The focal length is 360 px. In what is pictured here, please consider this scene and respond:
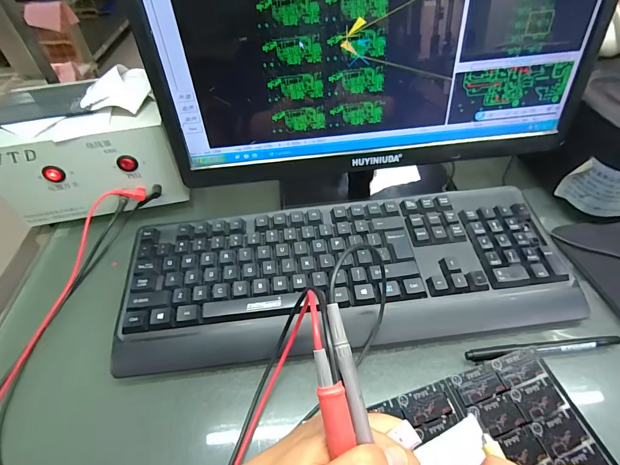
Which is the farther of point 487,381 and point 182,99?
point 182,99

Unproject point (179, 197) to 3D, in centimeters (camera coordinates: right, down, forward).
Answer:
(-17.1, -4.6, 46.7)

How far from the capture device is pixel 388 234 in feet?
1.237

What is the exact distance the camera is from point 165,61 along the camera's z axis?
1.094 ft

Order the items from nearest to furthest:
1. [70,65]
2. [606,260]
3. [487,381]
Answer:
[487,381] < [606,260] < [70,65]

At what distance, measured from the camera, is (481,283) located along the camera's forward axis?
1.117 ft

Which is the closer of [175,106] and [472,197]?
[175,106]

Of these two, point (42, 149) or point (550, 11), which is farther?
point (42, 149)

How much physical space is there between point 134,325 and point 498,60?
432mm

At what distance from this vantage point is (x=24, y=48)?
440mm

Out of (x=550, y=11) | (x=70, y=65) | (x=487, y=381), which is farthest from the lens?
(x=70, y=65)

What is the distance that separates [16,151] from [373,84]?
0.383 m

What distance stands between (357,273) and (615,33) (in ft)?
1.345

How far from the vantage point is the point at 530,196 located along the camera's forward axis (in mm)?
482

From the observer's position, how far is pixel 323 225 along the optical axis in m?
0.386

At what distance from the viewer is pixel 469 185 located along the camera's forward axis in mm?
627

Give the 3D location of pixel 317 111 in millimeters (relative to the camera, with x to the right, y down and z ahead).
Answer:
(8, -125, 371)

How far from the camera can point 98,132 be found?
385 millimetres

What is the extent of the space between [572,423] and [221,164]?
39.2 cm

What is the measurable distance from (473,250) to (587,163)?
0.557 feet

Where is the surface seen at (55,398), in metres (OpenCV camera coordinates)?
(-0.222, 0.145, 0.311)

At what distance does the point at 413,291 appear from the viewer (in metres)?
0.338

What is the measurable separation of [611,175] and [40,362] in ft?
1.970
